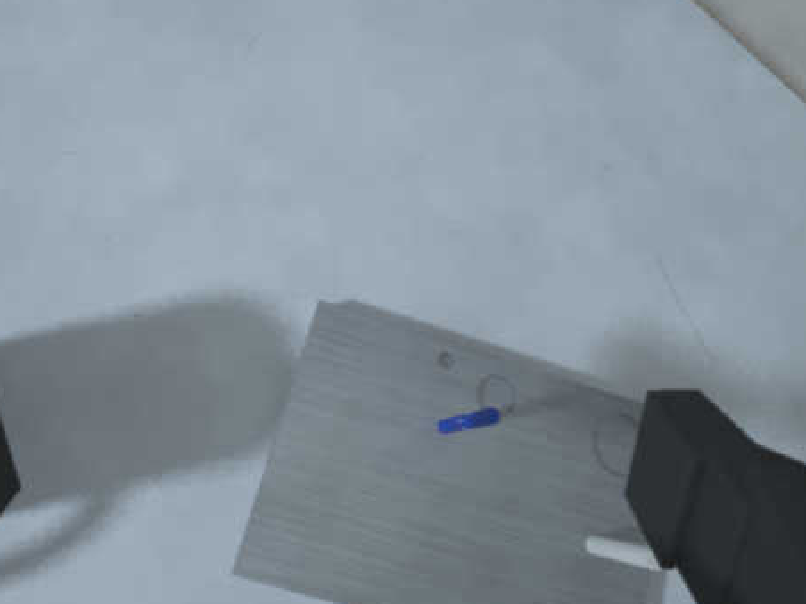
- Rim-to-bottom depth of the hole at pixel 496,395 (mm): 4
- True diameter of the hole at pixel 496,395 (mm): 18
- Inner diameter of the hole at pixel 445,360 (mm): 7
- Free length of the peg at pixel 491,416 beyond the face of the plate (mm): 60
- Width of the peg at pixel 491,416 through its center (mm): 6
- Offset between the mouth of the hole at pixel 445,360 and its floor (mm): 4
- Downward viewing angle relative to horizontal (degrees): 71
